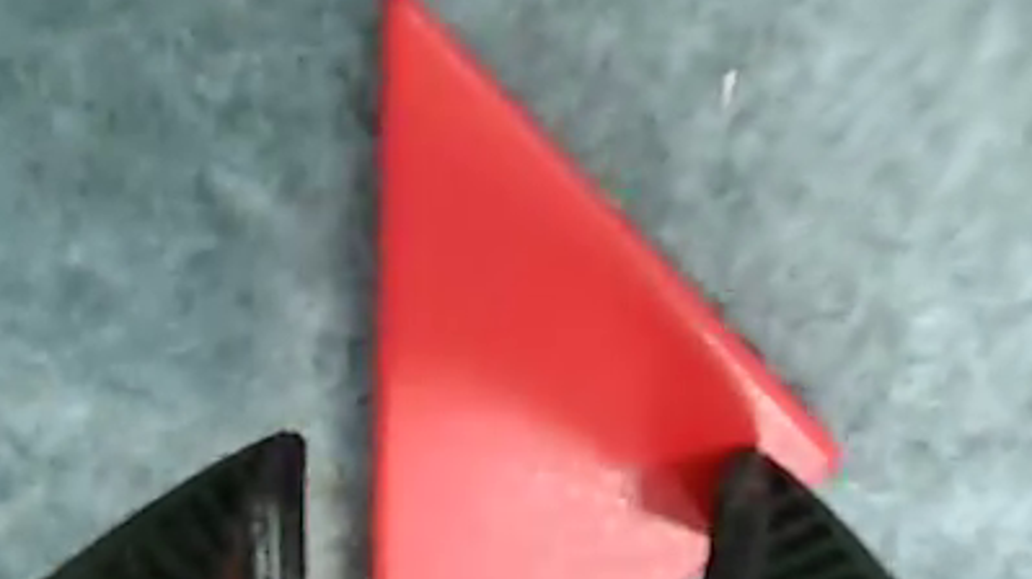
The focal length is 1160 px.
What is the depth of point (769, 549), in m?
0.103
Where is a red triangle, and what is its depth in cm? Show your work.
Position in the image: (562, 391)
Edges: (378, 401), (797, 405)
Apparent size = √((797 - 378)² + (405 - 401)²) = 419 px
Actual size ≈ 4.3 cm
Distance from the camera = focal length · actual size / apparent size = 1160 · 4.3 / 419 = 11.9 cm
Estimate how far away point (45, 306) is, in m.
0.124
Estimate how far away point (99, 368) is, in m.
0.127
